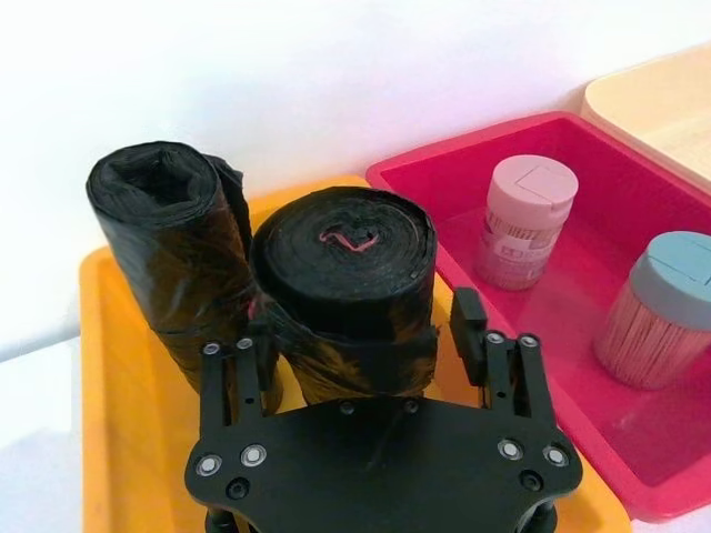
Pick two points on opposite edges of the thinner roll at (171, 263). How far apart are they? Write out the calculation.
Physical size ≈ 4.9 cm
Endpoints: (128, 285), (249, 225)
Size in pixels = √((249 - 128)² + (285 - 225)²) = 135 px
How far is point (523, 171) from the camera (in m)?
0.28
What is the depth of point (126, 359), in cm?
23.7
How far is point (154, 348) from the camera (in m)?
0.27
